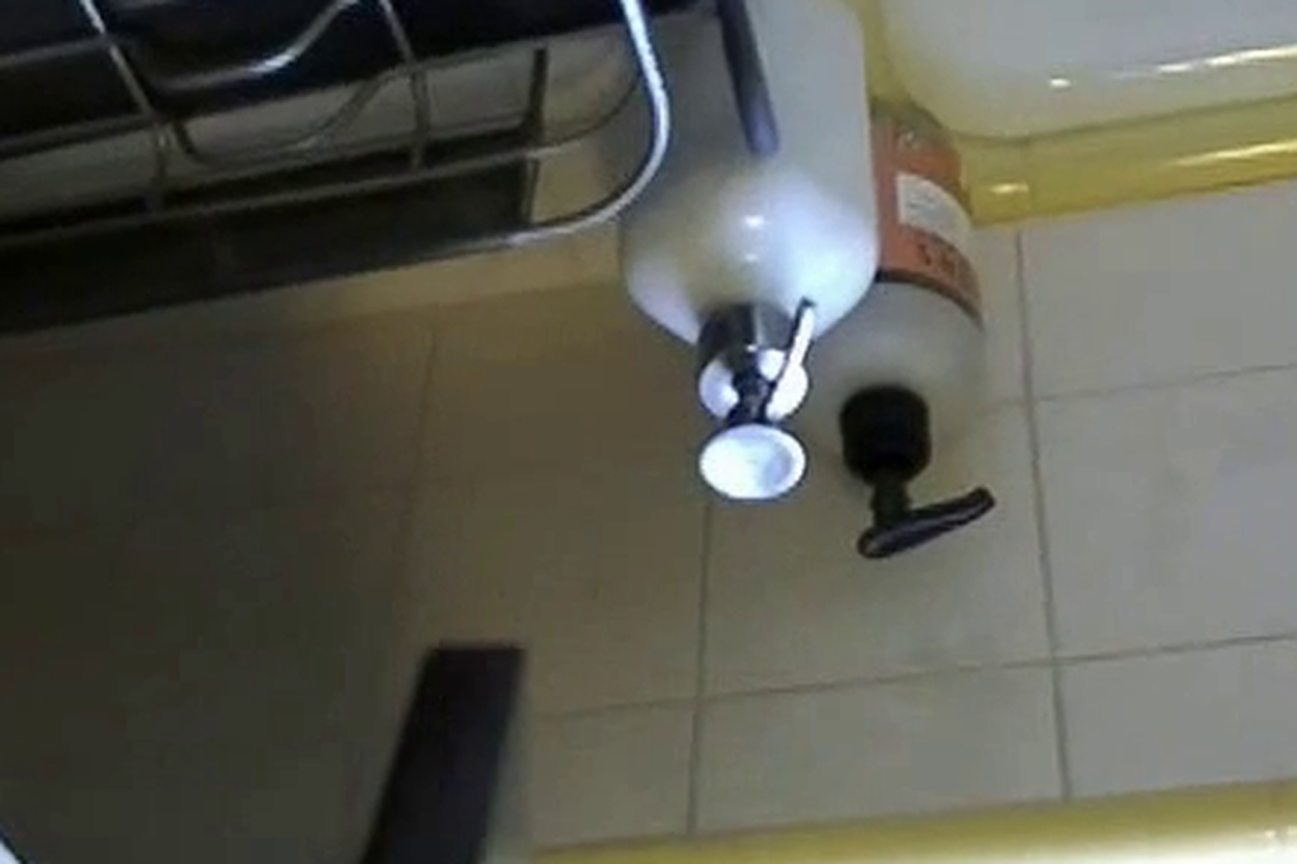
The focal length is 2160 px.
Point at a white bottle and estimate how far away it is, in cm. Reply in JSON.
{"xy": [747, 228], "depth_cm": 61.6}
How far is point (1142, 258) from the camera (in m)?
0.742
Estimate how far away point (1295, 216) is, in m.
0.739
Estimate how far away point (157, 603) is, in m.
0.740
